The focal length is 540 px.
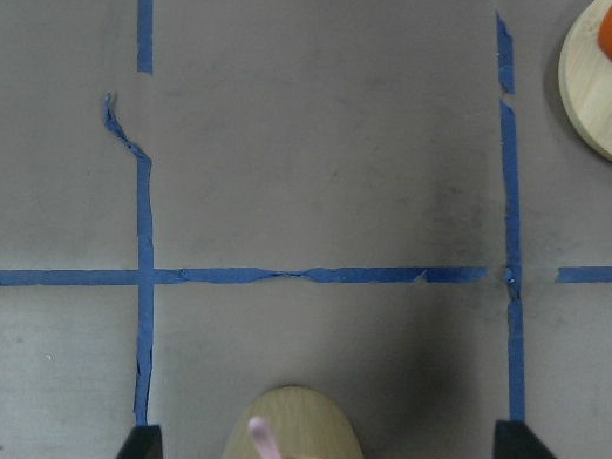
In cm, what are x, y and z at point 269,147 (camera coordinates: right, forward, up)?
(-2.4, 35.4, 5.4)

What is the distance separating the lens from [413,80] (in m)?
0.358

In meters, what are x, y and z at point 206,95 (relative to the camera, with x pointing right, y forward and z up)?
(-0.065, 0.355, 0.088)

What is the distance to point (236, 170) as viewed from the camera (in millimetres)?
353

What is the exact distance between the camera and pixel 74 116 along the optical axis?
352 millimetres

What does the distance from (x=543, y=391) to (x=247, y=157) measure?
24.2 centimetres

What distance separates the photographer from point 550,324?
13.85 inches

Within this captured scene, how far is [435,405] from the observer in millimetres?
347

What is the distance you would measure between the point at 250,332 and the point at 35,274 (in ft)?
0.474

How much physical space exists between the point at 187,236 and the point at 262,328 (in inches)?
3.01

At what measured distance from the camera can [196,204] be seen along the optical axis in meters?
0.351

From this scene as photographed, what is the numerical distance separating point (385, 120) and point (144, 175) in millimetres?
161

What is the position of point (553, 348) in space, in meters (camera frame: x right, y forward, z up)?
(0.159, 0.351, -0.076)

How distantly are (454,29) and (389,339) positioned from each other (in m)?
0.207

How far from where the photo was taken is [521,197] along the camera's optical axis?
356 mm

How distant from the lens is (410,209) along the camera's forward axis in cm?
35.4

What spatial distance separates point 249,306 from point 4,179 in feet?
0.594

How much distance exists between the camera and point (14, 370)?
342 mm
